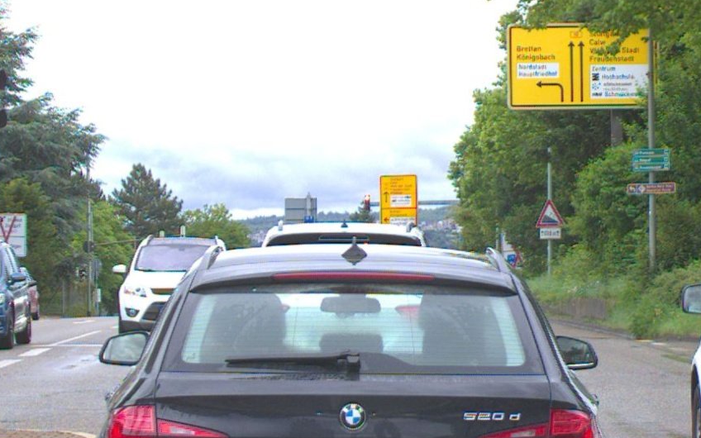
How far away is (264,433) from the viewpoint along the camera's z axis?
878cm

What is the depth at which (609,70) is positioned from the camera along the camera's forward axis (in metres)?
67.3

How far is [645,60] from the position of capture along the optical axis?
2649 inches

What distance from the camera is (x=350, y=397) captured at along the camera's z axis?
8.86 meters

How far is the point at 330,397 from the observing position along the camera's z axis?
8.84 m

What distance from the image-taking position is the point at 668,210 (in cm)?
6286

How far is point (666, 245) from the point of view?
57807mm

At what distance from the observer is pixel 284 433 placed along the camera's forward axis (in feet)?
28.9

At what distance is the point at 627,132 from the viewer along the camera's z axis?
69.8 m
